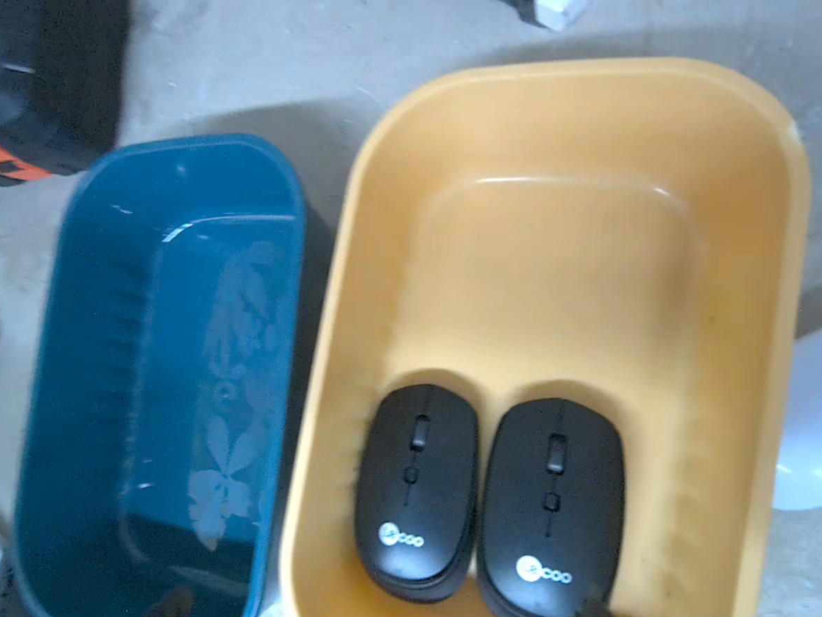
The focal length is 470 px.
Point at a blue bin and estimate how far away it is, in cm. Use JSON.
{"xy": [163, 369], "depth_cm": 31.4}
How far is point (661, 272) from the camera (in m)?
0.217
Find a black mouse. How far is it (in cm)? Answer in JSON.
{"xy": [419, 459], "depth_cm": 22.2}
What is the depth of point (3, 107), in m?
0.297
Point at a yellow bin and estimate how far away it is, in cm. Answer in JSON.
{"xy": [572, 235], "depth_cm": 23.1}
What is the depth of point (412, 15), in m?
0.283
